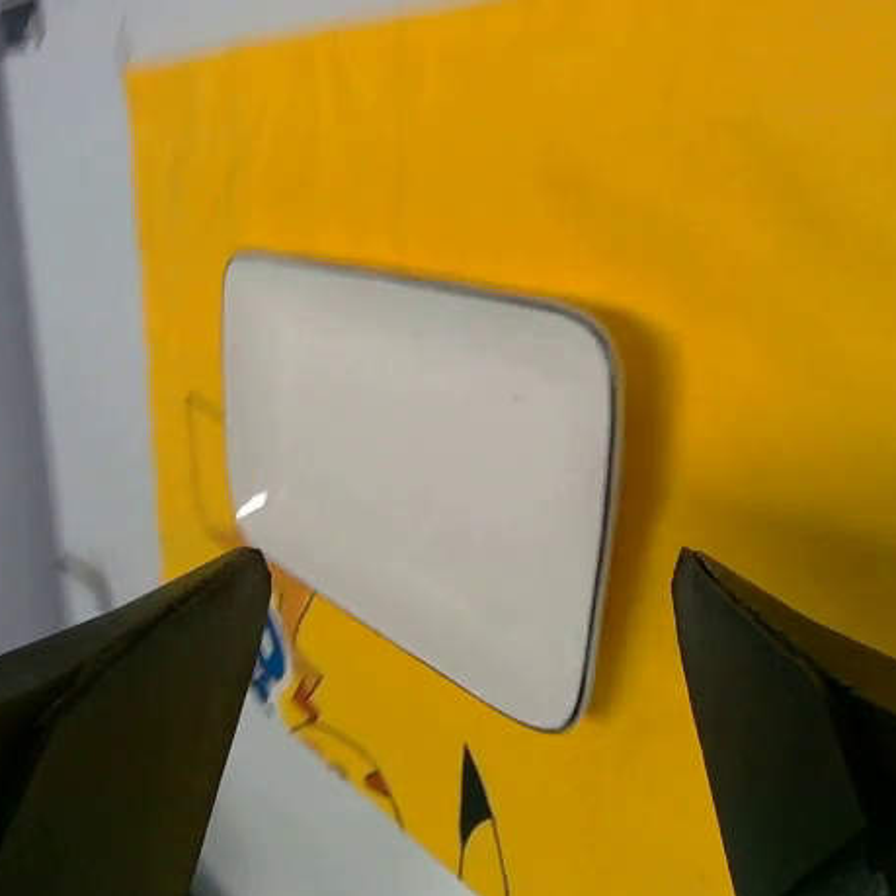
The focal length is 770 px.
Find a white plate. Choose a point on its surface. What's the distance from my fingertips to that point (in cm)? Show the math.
Where the fingertips would meet: at (469, 565), depth: about 14.9 cm
White plate: at (426, 428), depth: about 31.8 cm
Ahead = object depth - fingertip depth = 31.8 - 14.9 = 16.9 cm
Right of the fingertips: about -2.5 cm
Down from the fingertips: about -3.8 cm
Total distance = sqrt(ahead^2 + right^2 + down^2) = sqrt(16.9^2 + (-2.5)^2 + (-3.8)^2) = 17.5 cm
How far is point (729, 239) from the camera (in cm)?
22.2
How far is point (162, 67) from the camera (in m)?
0.44
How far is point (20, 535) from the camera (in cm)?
82.0
